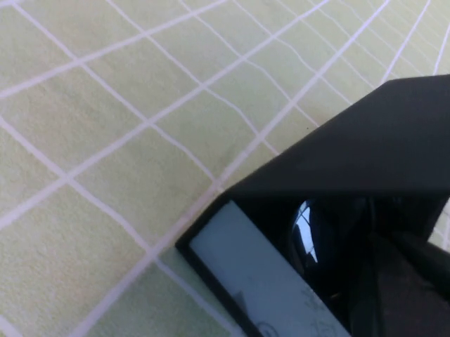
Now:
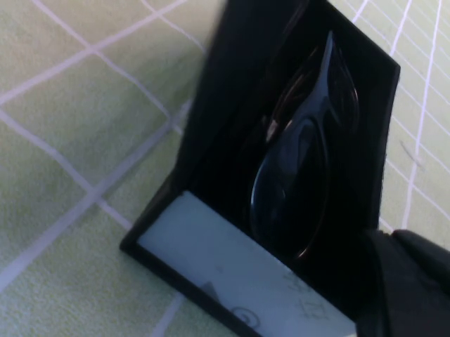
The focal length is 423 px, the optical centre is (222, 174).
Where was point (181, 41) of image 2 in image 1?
[224, 109]
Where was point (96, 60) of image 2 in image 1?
[152, 132]
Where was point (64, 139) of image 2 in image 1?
[125, 205]
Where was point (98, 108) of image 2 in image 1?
[153, 176]
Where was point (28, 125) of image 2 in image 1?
[96, 194]
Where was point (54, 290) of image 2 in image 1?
out of view
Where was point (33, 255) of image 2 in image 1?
[100, 312]
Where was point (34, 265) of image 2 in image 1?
[100, 321]
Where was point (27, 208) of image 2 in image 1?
[95, 269]
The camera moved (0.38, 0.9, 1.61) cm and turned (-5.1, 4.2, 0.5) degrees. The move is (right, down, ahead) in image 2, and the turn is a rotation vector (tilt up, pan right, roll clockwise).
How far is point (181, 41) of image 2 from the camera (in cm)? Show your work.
In image 1: (224, 109)
Lens distortion: small
Without the rotation = (224, 109) rotated by (5.1, -4.2, -0.5) degrees = (192, 70)
Shift in y = 70 - 41 = 29 px
Pixels from centre = 70 - 174 = -104 px
Depth = (focal length * move down - pixels from centre * move ahead) / shift = (423 * 0.9 - (-104) * 1.61) / 29 = (380.7 - (-167.44)) / 29 = 548.14 / 29 = 18.9 cm
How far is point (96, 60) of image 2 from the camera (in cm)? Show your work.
In image 1: (152, 132)
Lens distortion: small
Without the rotation = (152, 132) rotated by (5.1, -4.2, -0.5) degrees = (118, 93)
Shift in y = 93 - 60 = 33 px
Pixels from centre = 93 - 174 = -81 px
Depth = (focal length * move down - pixels from centre * move ahead) / shift = (423 * 0.9 - (-81) * 1.61) / 33 = (380.7 - (-130.41)) / 33 = 511.11 / 33 = 15.5 cm
